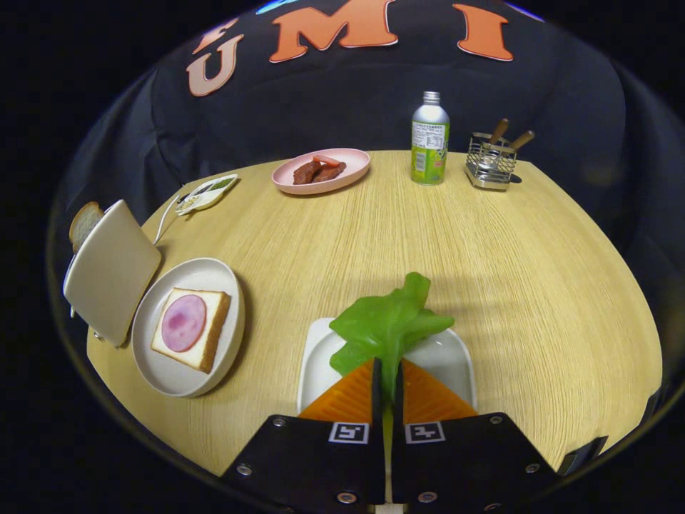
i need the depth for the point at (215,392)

Approximately 167 millimeters.

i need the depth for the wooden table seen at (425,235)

Approximately 291 millimeters.

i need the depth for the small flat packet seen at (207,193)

Approximately 498 millimeters.

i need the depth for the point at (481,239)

Approximately 268 millimeters.

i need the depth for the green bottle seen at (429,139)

Approximately 313 millimeters.

